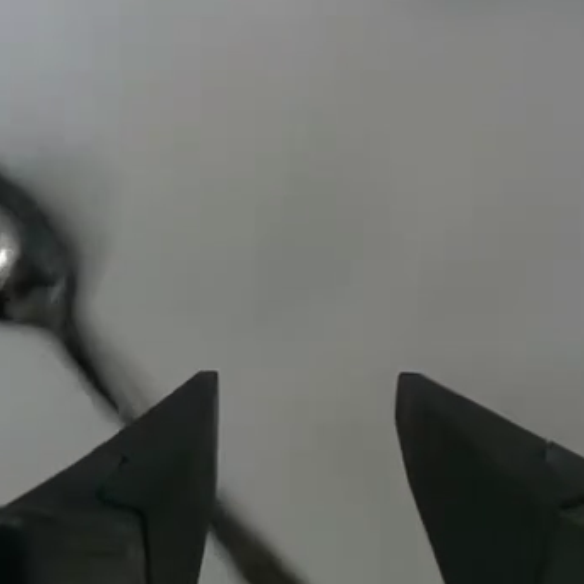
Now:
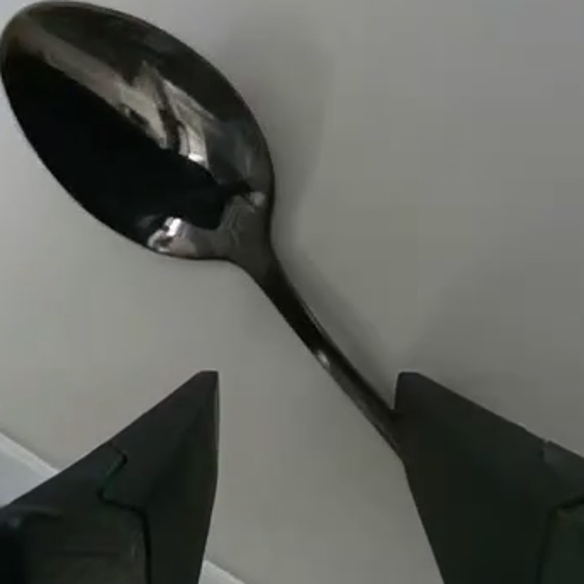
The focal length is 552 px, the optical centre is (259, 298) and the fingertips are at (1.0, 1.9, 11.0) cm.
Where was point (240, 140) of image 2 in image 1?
[43, 244]
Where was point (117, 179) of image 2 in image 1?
out of view
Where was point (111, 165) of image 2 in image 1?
out of view
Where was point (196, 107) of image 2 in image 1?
[5, 215]
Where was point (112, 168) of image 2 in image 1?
out of view
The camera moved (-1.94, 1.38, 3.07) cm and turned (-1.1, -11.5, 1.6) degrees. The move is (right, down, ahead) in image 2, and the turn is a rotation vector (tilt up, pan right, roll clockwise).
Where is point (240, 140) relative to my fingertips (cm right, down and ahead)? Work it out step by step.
In image 1: (43, 244)
Lens distortion: small
Without the rotation = (43, 244) rotated by (1.1, 11.5, -1.6) degrees = (161, 241)
Parallax in y = 241 - 140 = 101 px
Pixels from centre = 241 - 298 = -57 px
Depth = (focal length × move down - pixels from centre × move ahead) / parallax = (552 × 1.38 - (-57) × 3.07) / 101 = (761.76 - (-174.99)) / 101 = 936.75 / 101 = 9.3 cm
Right of the camera = (x - centre x) × depth / focal length = (240 - 259) × 9.3 / 552 = -0.3 cm
Down from the camera = (y - centre y) × depth / focal length = (140 - 298) × 9.3 / 552 = -2.7 cm
From the fingertips = (right, down, depth) - fingertips = (-0.3, -2.7, 9.3) - (1.0, 1.9, 11.0) = (-1.3, -4.6, -1.7) cm
Between the fingers? no
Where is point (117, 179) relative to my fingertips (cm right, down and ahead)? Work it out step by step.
In image 1: out of view, so can't triangulate
Estimated depth ≈ 10.0 cm
Right of the camera = (x - centre x) × depth / focal length = (117 - 259) × 10.0 / 552 = -2.6 cm
Down from the camera = (y - centre y) × depth / focal length = (179 - 298) × 10.0 / 552 = -2.2 cm
From the fingertips = (right, down, depth) - fingertips = (-2.6, -2.2, 10.0) - (1.0, 1.9, 11.0) = (-3.6, -4.1, -1.0) cm
Between the fingers? no
